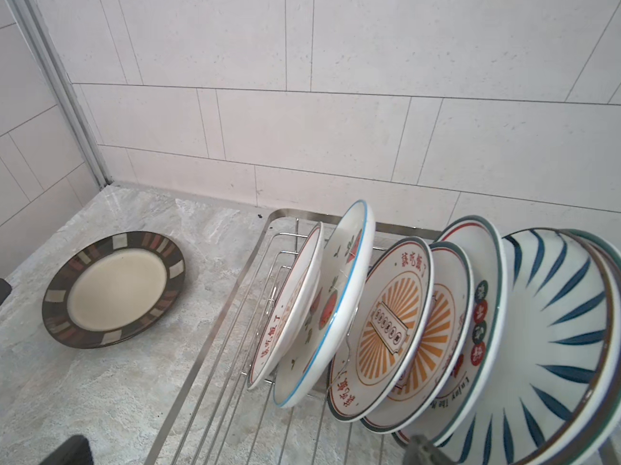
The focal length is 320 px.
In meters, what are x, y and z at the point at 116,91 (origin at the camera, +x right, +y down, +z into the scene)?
(-0.376, -0.256, 0.586)

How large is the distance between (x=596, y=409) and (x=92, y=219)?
2.379 ft

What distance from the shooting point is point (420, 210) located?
1.926ft

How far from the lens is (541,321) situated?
0.29m

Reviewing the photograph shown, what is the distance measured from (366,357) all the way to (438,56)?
351mm

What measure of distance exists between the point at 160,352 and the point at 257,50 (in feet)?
1.41

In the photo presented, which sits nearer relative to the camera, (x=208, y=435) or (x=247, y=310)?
(x=208, y=435)

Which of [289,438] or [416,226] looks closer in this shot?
[289,438]

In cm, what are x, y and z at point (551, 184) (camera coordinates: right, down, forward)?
(30.8, -5.4, 52.0)

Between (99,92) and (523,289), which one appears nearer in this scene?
(523,289)

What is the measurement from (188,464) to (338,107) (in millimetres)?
485

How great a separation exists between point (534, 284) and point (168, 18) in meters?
0.56

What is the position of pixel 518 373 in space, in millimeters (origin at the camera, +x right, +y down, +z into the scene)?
(156, 104, 280)

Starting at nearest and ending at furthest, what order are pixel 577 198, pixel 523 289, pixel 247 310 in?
pixel 523 289
pixel 247 310
pixel 577 198

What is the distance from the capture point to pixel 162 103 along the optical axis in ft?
1.90

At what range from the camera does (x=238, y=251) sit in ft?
1.77

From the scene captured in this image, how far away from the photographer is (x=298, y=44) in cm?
48.1

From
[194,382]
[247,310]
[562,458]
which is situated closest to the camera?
[562,458]

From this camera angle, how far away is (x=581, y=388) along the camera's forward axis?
0.23 m

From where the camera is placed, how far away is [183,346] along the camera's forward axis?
0.40 metres

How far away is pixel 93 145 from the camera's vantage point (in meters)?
0.67

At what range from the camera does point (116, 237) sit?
0.51 m

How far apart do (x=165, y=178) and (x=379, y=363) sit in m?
0.58
